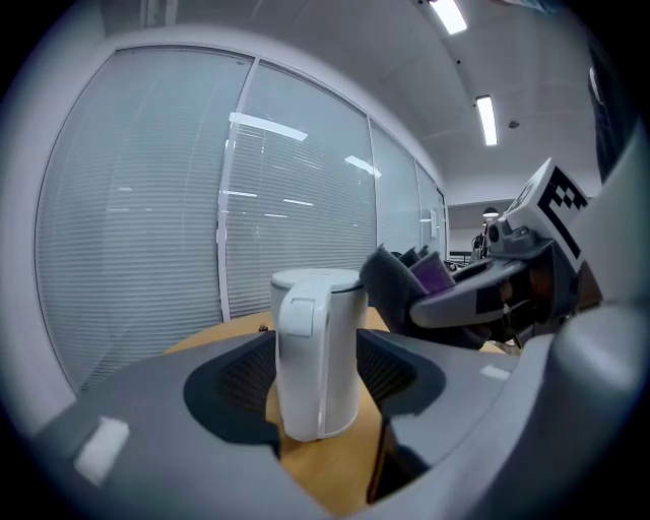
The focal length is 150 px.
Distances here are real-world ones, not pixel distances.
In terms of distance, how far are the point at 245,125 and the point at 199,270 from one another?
74.9 centimetres

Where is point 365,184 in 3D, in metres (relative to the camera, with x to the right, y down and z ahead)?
(0.320, -0.591, 1.128)

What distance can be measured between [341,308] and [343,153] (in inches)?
46.09

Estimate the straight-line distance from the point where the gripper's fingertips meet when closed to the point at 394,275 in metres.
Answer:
0.069

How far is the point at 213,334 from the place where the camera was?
446 millimetres

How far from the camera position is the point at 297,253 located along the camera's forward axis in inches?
31.87

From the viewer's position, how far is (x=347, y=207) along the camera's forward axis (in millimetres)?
1020

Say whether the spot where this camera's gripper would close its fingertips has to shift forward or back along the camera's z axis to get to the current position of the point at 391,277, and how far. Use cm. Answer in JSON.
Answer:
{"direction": "forward", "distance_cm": 2.0}

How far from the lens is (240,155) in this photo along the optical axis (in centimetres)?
60.1

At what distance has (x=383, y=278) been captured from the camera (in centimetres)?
13.3

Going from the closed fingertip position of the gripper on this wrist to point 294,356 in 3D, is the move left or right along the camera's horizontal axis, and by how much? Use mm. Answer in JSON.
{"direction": "left", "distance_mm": 27}

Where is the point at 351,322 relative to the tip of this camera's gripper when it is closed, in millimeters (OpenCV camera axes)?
(22, 17, 49)

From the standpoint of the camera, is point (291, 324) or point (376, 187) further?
point (376, 187)

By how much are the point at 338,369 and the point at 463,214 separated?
4539mm

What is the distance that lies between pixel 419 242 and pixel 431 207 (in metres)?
0.900

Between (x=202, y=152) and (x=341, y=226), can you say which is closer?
(x=202, y=152)

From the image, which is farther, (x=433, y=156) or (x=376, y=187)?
(x=433, y=156)

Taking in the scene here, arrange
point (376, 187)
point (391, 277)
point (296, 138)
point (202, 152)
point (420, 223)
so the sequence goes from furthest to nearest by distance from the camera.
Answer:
point (420, 223) > point (376, 187) > point (296, 138) > point (202, 152) > point (391, 277)

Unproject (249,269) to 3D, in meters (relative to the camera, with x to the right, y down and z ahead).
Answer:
(-0.349, 0.052, 0.666)

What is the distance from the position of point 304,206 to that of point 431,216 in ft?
7.746

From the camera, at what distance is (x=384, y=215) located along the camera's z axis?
4.230 feet

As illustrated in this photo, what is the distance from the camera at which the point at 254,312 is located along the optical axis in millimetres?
681

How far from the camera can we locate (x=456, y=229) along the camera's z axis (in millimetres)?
3140

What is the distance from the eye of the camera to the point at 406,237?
158.7cm

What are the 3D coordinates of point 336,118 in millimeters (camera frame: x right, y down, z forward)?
(92, -1090, 941)

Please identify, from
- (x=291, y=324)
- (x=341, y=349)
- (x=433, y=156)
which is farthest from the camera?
(x=433, y=156)

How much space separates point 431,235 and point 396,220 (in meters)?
1.263
